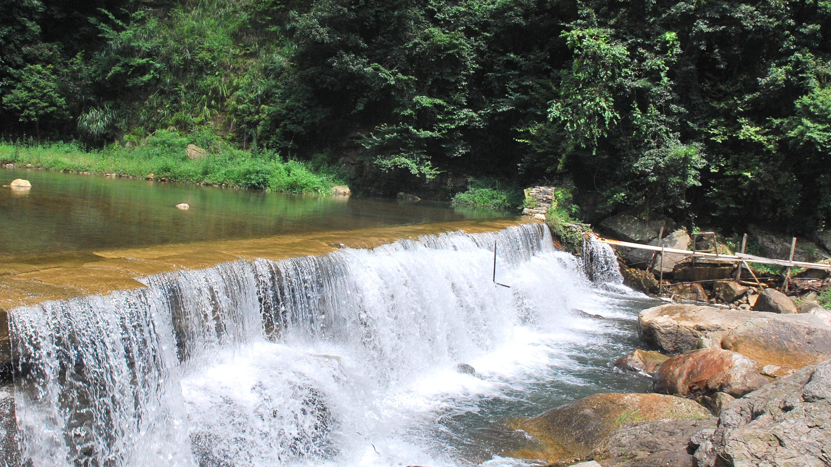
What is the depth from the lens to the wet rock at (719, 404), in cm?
617.6
